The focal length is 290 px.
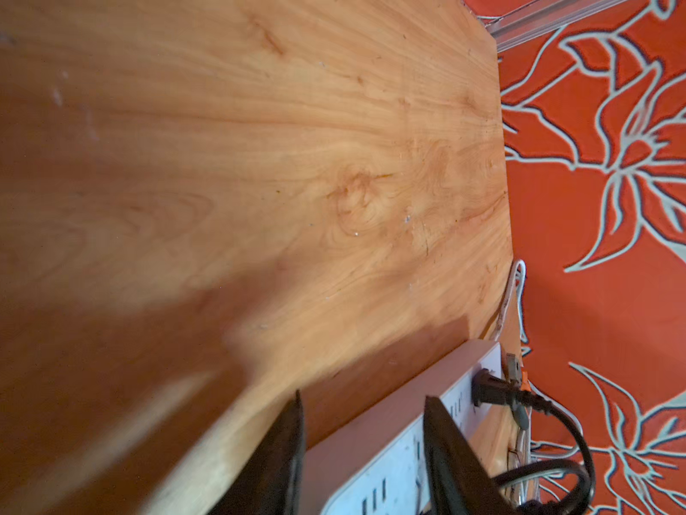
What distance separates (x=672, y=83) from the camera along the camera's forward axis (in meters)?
0.331

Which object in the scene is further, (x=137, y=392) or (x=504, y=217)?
(x=504, y=217)

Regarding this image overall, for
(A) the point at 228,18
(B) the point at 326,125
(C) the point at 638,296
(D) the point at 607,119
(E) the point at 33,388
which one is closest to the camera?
(E) the point at 33,388

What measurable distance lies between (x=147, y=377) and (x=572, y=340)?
0.612 m

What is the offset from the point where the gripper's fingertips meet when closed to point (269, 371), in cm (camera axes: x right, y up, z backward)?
(-3.4, 0.7, -1.6)

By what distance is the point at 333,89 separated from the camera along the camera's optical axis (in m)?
0.139

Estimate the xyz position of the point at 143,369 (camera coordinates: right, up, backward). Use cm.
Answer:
(-5.4, -2.9, -8.3)

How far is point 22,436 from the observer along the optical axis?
6.8cm

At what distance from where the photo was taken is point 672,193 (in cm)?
35.6

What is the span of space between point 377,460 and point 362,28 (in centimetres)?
20.0

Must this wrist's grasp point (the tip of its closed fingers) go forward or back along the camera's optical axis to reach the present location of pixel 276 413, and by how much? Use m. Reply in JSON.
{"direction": "forward", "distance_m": 0.018}

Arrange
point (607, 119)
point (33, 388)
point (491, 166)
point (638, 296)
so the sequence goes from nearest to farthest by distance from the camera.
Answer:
point (33, 388) → point (491, 166) → point (607, 119) → point (638, 296)

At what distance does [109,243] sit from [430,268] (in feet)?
0.623

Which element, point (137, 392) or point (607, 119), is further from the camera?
point (607, 119)

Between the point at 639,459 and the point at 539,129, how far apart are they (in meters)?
0.545

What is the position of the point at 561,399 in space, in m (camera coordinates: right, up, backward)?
(0.407, -0.247, -0.518)

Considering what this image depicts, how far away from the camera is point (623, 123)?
369 millimetres

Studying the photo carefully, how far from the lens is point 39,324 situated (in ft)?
0.227

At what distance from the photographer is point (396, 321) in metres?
0.180

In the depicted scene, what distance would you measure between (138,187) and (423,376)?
18.2 centimetres

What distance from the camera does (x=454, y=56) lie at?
0.263 metres

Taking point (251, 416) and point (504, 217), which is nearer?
point (251, 416)

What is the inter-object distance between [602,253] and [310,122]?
51.3 cm

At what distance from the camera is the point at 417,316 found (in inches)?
7.90

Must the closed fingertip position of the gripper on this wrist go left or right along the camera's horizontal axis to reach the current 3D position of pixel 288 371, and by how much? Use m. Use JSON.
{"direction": "left", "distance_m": 0.028}

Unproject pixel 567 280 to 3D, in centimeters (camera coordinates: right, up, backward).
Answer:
(37.8, -3.7, -46.2)

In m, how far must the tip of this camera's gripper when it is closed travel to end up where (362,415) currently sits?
0.060
